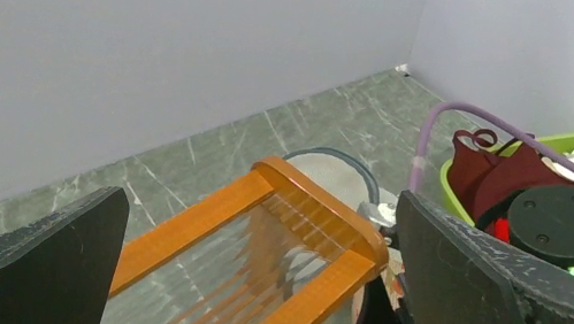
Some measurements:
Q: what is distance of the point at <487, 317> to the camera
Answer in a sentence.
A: From the viewpoint of this photo, the point at <487, 317> is 8.6 centimetres away.
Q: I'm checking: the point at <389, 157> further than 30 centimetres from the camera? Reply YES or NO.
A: YES
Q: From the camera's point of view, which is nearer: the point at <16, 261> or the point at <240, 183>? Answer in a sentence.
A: Of the point at <240, 183> and the point at <16, 261>, the one nearer the lens is the point at <16, 261>.
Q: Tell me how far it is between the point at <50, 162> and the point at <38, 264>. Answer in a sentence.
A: The actual distance between the point at <50, 162> and the point at <38, 264> is close to 65.2 centimetres.
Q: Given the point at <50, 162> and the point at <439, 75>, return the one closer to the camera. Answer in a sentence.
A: Of the point at <50, 162> and the point at <439, 75>, the shallower in depth is the point at <50, 162>.
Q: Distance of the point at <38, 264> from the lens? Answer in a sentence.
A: Looking through the camera, the point at <38, 264> is about 9.6 centimetres away.
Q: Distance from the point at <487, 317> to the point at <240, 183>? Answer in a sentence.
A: distance from the point at <240, 183> to the point at <487, 317> is roughly 25.0 centimetres
